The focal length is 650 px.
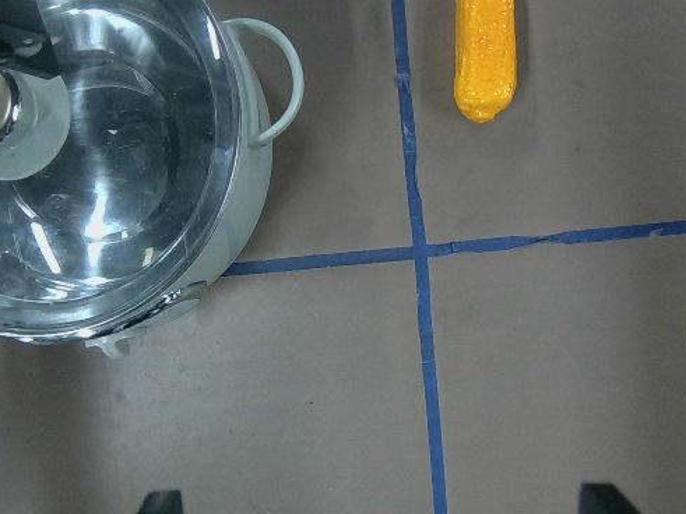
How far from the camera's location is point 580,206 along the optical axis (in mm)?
488

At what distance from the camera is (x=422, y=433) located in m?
0.498

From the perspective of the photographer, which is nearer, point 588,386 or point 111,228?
point 111,228

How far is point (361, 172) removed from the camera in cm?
49.1

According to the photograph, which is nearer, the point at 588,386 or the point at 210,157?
the point at 210,157

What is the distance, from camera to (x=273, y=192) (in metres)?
0.493

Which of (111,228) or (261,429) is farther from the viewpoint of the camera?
(261,429)

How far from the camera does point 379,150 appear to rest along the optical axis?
1.607 feet

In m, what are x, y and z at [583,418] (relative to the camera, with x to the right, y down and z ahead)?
(0.184, 0.124, 0.495)

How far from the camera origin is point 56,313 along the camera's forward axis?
0.379m

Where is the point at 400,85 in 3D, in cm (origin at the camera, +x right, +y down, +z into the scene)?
(4.3, -12.9, 48.7)

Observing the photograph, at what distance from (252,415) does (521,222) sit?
0.834 feet

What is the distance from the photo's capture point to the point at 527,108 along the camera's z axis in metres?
0.486

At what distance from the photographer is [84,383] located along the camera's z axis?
0.502 m

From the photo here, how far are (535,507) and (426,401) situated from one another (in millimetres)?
118

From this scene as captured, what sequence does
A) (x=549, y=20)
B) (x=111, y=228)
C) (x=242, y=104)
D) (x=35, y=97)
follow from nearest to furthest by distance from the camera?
(x=35, y=97)
(x=242, y=104)
(x=111, y=228)
(x=549, y=20)

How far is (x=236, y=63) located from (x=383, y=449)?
305 mm

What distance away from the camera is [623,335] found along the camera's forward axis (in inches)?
19.36

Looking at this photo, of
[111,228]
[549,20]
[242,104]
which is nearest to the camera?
[242,104]

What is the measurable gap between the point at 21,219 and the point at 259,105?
17.9cm

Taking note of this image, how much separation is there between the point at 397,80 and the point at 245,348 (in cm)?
23.5

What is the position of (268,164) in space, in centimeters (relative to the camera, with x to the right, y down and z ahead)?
(-4.9, -6.1, 42.7)

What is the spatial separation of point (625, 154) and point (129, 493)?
1.517ft
